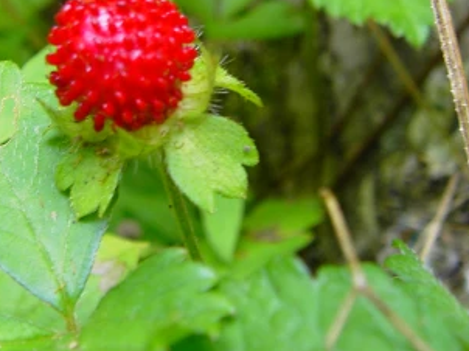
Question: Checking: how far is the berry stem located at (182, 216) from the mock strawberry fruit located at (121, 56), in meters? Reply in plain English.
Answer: A straight line from the berry stem located at (182, 216) to the mock strawberry fruit located at (121, 56) would be 0.016 m long.

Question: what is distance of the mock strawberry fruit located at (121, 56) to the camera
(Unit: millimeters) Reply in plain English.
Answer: The z-distance from the camera to the mock strawberry fruit located at (121, 56) is 91 mm.

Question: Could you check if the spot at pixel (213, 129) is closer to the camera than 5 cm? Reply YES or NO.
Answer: NO

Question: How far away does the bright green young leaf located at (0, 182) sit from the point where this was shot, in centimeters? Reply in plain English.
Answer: The distance from the camera to the bright green young leaf located at (0, 182) is 9.8 cm.

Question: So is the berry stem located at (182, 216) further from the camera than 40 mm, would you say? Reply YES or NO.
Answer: YES

